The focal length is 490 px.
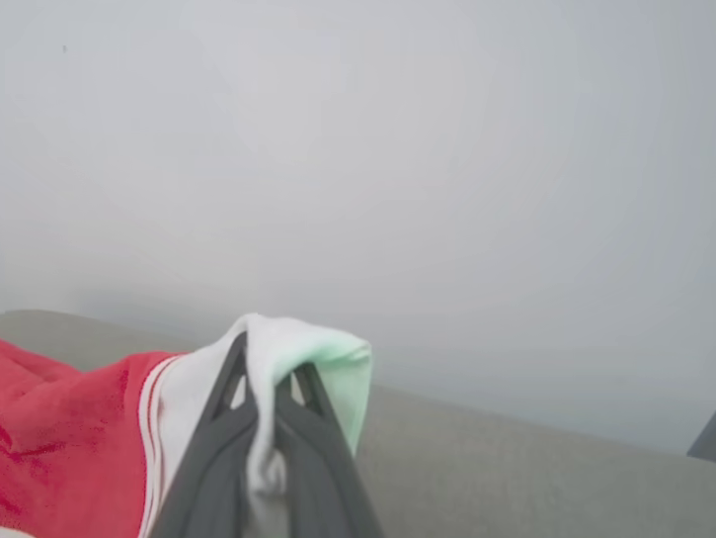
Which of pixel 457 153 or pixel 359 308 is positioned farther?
pixel 359 308

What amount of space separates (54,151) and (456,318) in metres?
0.577

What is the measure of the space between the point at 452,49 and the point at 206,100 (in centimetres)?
25.9

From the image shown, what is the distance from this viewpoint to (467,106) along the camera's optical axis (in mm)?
482

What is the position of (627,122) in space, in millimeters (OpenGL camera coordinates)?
(226, 126, -465)

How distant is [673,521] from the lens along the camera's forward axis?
0.471 m

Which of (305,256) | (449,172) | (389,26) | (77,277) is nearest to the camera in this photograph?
(389,26)

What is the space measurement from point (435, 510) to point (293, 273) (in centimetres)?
31.8

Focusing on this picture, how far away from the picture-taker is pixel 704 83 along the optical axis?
43.7 cm

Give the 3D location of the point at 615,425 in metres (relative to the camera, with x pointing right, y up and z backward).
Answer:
(0.310, -0.192, -0.675)

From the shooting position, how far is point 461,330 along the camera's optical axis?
2.105 feet

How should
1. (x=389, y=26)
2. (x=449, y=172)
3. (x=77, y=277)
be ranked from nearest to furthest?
(x=389, y=26) < (x=449, y=172) < (x=77, y=277)

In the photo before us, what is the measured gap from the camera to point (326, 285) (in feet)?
2.114

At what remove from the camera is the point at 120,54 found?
0.511 metres

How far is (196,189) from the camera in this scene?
0.596m

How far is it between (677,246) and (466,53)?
0.271m

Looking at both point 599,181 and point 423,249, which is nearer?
point 599,181

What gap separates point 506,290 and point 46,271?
0.715m

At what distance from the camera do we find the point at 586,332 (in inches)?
23.77

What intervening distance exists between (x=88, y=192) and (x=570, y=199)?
59.5 centimetres

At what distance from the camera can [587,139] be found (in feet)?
1.576

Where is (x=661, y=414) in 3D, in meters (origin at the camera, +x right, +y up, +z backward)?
(0.348, -0.170, -0.650)

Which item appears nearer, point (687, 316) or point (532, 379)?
point (687, 316)
